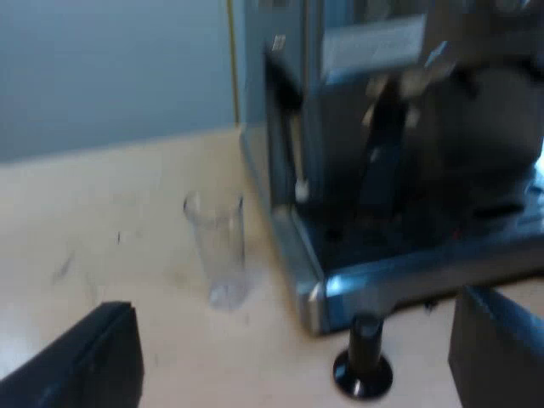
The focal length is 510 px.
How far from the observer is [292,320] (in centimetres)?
48.5

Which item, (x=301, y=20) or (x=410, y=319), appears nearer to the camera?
(x=301, y=20)

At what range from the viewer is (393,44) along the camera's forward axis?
340 millimetres

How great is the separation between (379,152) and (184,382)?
0.837 feet

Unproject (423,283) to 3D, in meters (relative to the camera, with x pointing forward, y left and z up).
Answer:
(0.463, -0.130, -0.060)

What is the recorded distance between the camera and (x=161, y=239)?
583mm

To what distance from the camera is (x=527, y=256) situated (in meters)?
0.482

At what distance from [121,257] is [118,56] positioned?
56.1 centimetres

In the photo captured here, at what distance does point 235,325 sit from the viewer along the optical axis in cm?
48.4

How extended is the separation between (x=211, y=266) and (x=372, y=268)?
0.144 m

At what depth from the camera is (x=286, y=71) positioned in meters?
0.377

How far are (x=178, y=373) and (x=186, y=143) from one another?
0.387m

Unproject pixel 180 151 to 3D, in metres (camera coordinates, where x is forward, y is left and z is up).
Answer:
(0.726, 0.138, 0.092)

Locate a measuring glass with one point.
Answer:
(219, 251)

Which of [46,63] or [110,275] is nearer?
[110,275]

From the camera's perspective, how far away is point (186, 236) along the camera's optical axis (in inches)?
23.02

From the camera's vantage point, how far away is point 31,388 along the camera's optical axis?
8.0 centimetres

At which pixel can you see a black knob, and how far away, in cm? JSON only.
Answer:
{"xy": [363, 361], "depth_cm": 40.9}

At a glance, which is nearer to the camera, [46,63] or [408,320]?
[408,320]
